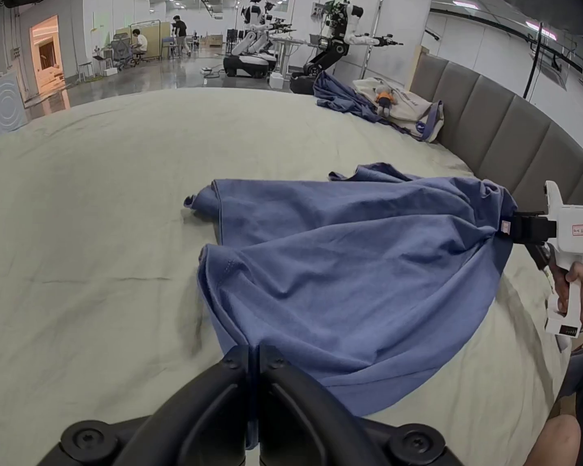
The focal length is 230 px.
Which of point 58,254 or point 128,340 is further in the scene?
point 58,254

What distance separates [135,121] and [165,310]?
47.8 centimetres

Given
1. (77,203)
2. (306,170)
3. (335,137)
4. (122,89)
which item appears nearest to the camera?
(77,203)

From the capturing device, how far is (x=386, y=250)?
0.779 feet

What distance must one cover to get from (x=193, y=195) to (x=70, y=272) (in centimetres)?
16.2

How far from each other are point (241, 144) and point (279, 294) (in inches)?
11.62

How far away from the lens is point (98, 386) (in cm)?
9.9

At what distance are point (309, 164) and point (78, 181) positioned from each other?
1.204 ft

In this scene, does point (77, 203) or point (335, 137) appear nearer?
point (77, 203)

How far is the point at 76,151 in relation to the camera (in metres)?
0.295

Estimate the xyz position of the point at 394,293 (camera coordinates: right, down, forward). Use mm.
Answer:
(98, 54, 200)

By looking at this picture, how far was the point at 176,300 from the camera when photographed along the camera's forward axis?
6.56 inches

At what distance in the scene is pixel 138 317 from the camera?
147mm

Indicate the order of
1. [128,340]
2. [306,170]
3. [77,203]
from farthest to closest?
[306,170]
[77,203]
[128,340]

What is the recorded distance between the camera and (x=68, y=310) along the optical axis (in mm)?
126

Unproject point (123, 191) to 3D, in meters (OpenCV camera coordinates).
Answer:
(-0.213, -0.058, 0.241)

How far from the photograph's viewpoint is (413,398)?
15.0 cm

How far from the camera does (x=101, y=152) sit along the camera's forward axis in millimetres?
299

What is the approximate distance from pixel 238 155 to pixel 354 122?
0.452m

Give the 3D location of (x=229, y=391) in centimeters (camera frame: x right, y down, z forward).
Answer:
(-2.0, 5.6, 6.6)

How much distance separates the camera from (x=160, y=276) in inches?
6.96

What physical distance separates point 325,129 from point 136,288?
0.506 meters

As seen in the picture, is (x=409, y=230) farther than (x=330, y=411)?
Yes
